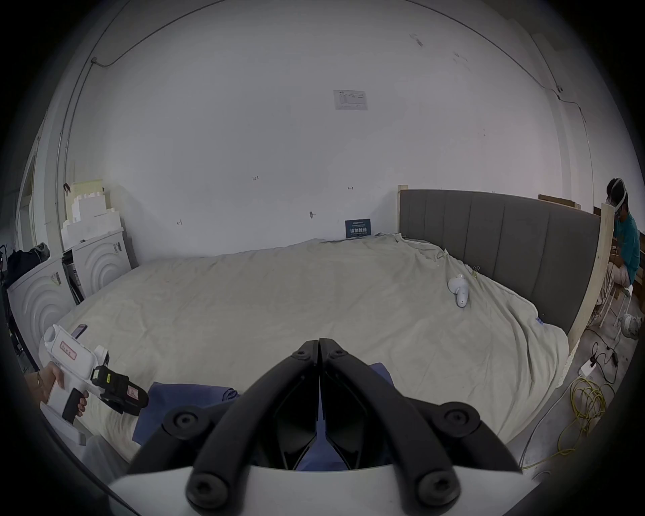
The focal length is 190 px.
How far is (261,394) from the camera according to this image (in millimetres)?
55

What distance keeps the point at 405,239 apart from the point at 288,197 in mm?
765

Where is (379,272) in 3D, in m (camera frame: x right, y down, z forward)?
(0.203, 0.051, 0.665)

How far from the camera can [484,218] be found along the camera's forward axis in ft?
1.56

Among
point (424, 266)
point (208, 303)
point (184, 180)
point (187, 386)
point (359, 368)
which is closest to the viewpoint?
point (359, 368)

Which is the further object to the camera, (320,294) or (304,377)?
(320,294)

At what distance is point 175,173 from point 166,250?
0.60 m

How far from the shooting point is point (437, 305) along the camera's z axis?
1.469 feet

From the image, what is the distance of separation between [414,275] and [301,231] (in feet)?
2.68

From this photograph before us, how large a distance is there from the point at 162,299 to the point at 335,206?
1085mm

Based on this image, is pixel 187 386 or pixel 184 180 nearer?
pixel 187 386

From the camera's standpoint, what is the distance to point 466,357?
0.28 m

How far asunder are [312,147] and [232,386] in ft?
4.07

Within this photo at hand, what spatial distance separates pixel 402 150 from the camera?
3.694 ft

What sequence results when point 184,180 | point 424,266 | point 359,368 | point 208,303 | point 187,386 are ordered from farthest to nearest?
point 184,180 > point 424,266 > point 208,303 > point 187,386 > point 359,368

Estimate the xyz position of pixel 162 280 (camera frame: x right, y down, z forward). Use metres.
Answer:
(-0.822, 0.114, 0.751)

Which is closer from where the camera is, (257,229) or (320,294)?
(320,294)

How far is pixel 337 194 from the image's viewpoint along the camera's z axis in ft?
3.92

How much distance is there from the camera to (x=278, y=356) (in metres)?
0.36

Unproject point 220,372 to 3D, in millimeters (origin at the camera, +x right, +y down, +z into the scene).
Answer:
(-208, 232, 309)

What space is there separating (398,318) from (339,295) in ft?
0.61

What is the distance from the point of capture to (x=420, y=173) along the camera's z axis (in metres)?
1.19

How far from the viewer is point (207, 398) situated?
21.8cm
